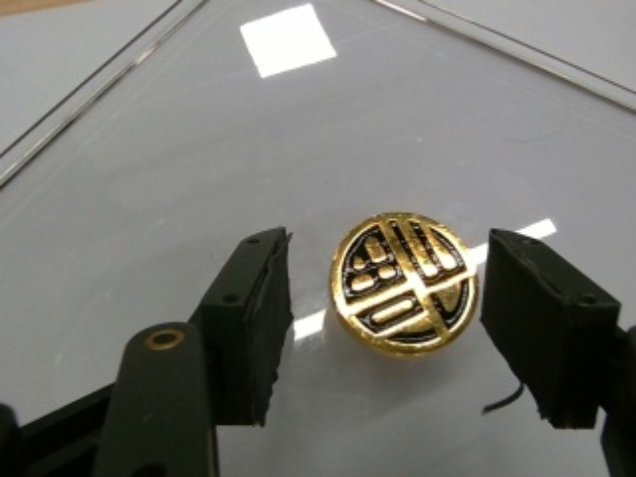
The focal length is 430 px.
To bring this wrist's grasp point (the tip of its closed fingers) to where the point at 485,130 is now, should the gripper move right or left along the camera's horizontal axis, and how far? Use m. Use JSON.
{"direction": "right", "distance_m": 0.044}

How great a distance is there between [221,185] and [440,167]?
0.075m

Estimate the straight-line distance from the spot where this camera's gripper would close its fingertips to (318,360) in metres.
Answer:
0.033

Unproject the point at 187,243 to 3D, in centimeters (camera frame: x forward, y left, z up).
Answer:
(13.6, 4.0, -0.2)

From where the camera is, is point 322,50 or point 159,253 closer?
point 159,253

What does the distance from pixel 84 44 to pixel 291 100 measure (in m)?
0.083

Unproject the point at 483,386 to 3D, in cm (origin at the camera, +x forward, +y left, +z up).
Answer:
(11.7, -4.7, -4.2)

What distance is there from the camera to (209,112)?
0.157 metres

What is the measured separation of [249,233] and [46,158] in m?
0.074

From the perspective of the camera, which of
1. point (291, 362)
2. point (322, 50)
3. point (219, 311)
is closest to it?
point (219, 311)

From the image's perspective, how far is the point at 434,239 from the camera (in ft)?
0.329

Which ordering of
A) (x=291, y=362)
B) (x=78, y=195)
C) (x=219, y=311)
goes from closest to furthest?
(x=219, y=311) < (x=291, y=362) < (x=78, y=195)

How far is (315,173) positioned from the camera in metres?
0.147

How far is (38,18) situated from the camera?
0.176 m

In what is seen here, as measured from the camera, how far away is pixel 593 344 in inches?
2.48

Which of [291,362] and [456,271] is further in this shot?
[291,362]

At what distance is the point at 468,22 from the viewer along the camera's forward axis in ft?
0.591

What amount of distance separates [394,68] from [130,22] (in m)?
0.106

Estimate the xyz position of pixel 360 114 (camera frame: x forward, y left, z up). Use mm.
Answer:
(158, -16, 46)

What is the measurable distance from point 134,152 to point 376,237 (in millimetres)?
95

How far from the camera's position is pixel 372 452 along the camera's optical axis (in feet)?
0.364

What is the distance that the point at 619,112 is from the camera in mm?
161

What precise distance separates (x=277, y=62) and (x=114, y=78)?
0.196ft

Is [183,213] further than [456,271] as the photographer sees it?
Yes

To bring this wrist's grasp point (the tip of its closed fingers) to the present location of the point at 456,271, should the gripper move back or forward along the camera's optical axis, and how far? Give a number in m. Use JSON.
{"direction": "back", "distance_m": 0.026}

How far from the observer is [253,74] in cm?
16.5

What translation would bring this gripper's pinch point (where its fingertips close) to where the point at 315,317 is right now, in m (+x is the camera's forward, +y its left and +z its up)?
(0.014, 0.019, -0.015)
